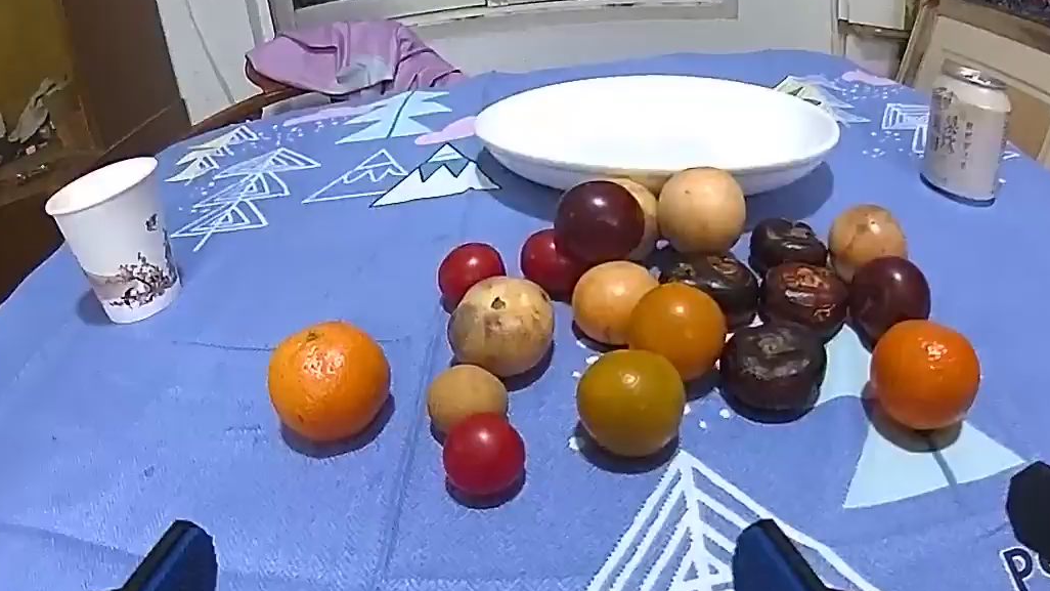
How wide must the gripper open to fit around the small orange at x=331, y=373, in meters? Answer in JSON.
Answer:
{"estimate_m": 0.046}
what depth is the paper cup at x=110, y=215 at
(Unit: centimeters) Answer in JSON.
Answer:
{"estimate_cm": 30.0}
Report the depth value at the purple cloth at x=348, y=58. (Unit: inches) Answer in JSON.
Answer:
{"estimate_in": 43.3}
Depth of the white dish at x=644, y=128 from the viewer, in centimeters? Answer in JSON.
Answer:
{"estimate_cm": 46.5}
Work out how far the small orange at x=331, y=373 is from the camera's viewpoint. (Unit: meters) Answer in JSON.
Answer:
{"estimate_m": 0.223}
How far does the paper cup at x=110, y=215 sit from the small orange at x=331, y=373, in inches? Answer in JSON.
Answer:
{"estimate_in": 7.3}
